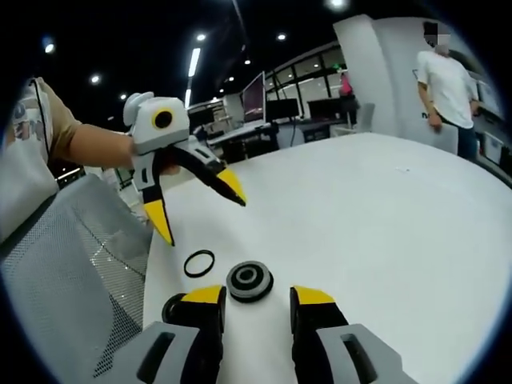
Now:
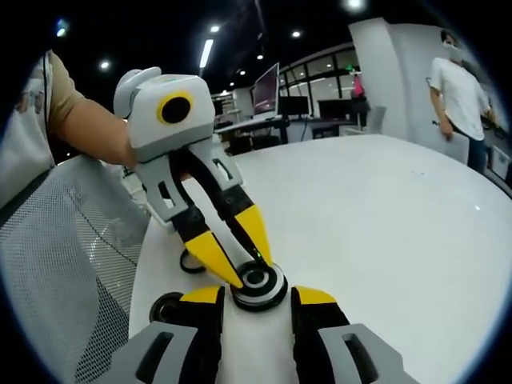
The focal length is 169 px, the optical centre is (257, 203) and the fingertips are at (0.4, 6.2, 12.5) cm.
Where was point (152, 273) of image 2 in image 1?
[160, 279]
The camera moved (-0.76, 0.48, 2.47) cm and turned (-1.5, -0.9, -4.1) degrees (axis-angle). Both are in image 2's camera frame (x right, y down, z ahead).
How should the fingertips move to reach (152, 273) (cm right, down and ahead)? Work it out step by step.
Match in image 1: (160, 279)
Lens distortion: too large to triangulate
Depth by eye ~ 15.1 cm
Right of the camera ~ -11.8 cm
Down from the camera ~ 7.8 cm
Offset = (right, down, depth) - fingertips = (-11.8, 7.8, 15.1) - (0.4, 6.2, 12.5) = (-12.2, 1.6, 2.6) cm
Between the fingers? no
